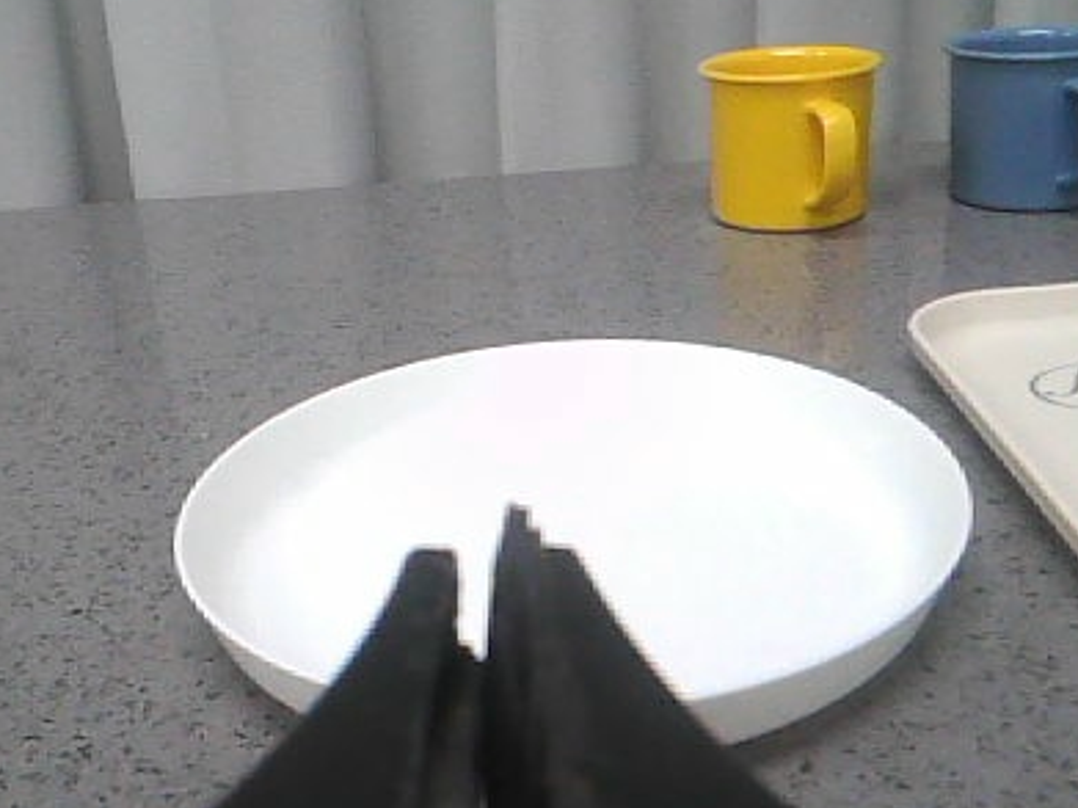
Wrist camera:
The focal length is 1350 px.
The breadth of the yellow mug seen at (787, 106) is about 2.5 inches.
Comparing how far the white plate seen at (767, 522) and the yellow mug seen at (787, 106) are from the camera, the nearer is the white plate.
